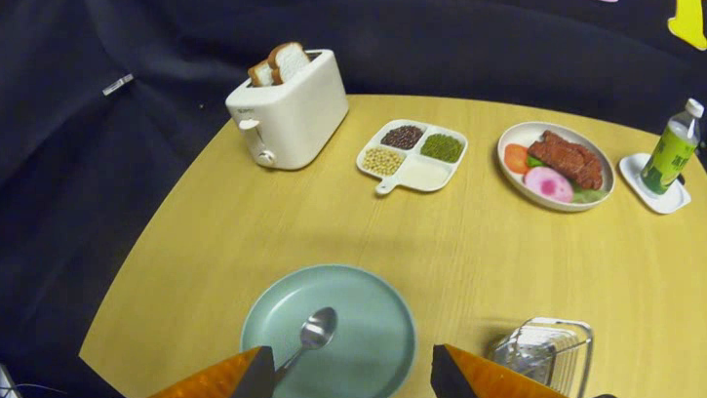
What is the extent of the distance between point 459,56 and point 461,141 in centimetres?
24.5

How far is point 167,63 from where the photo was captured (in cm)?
74.9

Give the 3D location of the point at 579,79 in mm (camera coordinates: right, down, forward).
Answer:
(486, -316, 521)

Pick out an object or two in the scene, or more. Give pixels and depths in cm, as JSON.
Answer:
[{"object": "plate", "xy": [358, 374], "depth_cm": 28.6}, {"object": "spoon", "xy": [315, 328], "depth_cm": 33.1}]

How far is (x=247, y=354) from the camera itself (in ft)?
0.403

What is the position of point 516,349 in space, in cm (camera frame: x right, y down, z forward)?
(16.4, 16.8, 25.6)

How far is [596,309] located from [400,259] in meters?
0.267

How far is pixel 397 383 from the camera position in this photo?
26.3 cm

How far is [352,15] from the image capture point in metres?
0.570

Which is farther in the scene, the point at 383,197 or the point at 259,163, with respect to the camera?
the point at 259,163

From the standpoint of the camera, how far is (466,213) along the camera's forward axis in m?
0.430

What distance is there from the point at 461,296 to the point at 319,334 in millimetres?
172

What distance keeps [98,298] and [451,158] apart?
101.2 centimetres

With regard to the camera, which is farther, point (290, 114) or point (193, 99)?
point (193, 99)

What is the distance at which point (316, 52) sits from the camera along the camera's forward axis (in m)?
0.557

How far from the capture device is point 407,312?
12.54 inches

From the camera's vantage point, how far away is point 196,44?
69.7 cm

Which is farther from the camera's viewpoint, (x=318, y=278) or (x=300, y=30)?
(x=300, y=30)
